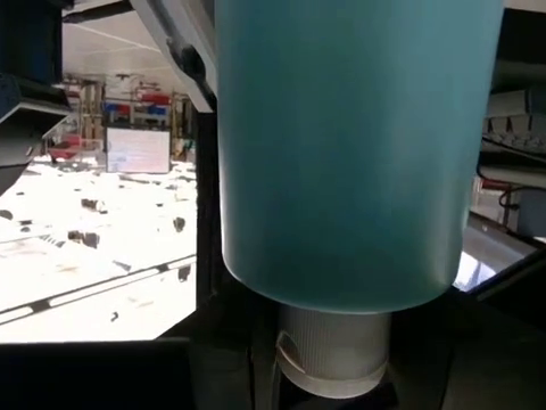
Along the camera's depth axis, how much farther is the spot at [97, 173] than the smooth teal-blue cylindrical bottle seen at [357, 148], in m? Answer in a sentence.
It's 4.78 meters deeper.
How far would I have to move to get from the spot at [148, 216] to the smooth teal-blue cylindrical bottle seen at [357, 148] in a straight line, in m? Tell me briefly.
Approximately 4.70 meters.
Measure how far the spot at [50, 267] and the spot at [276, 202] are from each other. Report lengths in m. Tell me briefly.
Roughly 4.08 meters.
